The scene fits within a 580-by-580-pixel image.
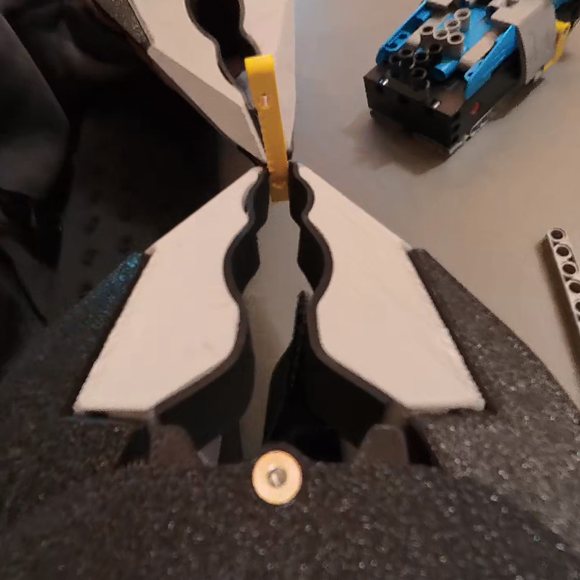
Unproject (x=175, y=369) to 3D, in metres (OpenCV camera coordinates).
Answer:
(-0.019, 0.012, 0.072)

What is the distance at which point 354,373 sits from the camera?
0.072m

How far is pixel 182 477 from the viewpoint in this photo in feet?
0.186

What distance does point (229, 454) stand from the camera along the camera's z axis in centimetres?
17.9

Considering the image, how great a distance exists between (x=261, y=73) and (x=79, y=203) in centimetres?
18.3

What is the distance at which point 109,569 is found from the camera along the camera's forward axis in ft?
0.165

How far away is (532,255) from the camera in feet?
0.606

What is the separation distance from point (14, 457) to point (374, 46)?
290 millimetres

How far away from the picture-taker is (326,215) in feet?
0.344

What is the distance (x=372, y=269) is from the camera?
90 mm

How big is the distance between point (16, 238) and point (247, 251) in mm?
185

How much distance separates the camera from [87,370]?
2.82 inches

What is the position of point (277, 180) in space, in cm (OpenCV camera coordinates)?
(-0.5, -4.1, 14.7)

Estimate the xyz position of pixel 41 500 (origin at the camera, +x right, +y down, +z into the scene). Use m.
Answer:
(-0.032, 0.026, 0.058)

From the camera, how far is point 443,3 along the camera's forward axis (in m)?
0.190
